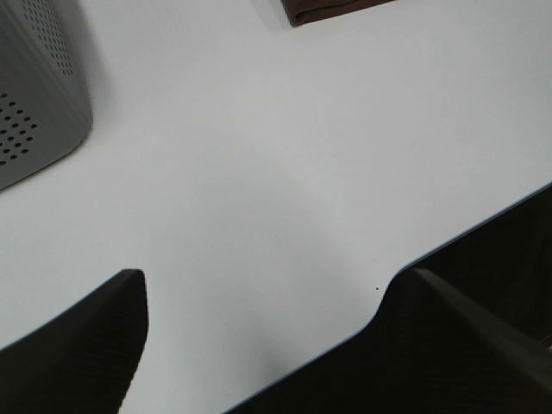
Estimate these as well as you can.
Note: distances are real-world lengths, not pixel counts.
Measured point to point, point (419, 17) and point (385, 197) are 0.222 metres apart.
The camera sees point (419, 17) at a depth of 0.465 metres.
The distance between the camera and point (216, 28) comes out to 0.479 metres.
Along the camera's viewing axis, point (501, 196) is 0.365 metres out.
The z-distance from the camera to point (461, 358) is 0.089 metres.
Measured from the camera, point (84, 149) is 0.418 metres away.
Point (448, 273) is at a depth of 0.342 metres.
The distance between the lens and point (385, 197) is 0.372 metres.
